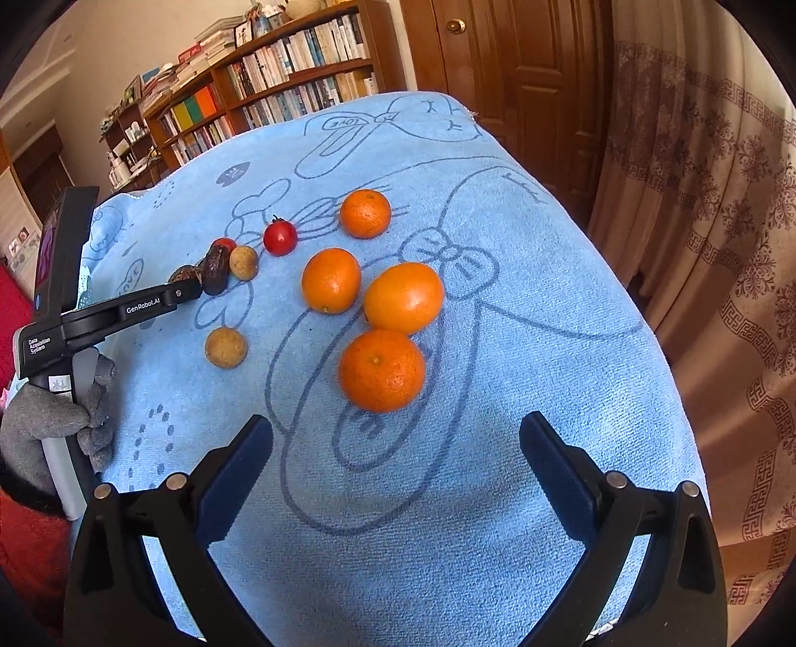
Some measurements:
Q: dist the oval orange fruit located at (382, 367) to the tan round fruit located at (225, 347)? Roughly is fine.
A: Looks like 11 centimetres.
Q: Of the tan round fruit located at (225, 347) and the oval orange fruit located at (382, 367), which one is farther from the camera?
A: Farther: the tan round fruit
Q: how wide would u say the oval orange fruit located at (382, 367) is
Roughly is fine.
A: My estimate is 4 centimetres.
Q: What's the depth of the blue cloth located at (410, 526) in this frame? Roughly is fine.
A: The depth is 11 centimetres.
